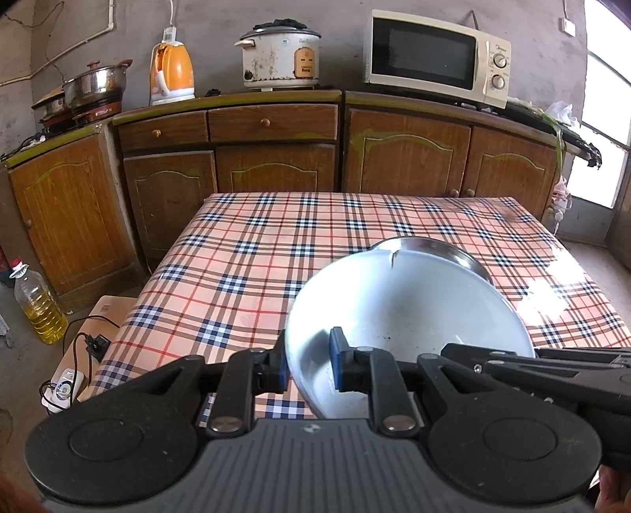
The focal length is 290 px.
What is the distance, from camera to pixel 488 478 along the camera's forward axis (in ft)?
0.125

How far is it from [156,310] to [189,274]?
8.9cm

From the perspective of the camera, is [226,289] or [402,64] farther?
[402,64]

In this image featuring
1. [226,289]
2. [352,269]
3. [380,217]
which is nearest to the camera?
[352,269]

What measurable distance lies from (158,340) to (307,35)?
3.168 ft

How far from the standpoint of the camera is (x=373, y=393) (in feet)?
0.241

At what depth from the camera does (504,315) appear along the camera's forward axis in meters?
0.143

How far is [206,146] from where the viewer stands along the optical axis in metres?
0.807

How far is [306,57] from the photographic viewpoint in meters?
0.784

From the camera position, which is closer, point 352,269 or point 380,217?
point 352,269

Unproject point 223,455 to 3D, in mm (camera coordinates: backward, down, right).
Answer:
(-49, 38, -18)

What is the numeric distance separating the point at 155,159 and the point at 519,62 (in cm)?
163.0

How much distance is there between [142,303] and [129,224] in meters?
0.809

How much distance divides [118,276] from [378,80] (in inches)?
47.02

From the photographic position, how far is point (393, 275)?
0.583 ft

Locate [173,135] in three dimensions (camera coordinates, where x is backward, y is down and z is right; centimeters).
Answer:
(-78.0, -41.7, -44.2)

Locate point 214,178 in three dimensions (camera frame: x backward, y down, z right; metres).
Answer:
(-0.871, -0.288, -0.317)

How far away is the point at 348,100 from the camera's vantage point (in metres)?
0.709

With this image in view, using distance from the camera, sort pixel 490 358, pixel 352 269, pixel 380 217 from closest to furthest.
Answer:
pixel 490 358
pixel 352 269
pixel 380 217

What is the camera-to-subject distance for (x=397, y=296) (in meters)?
0.179

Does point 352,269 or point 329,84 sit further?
point 329,84

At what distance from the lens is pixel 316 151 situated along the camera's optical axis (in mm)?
812

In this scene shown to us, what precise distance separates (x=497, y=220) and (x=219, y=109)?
82.0cm
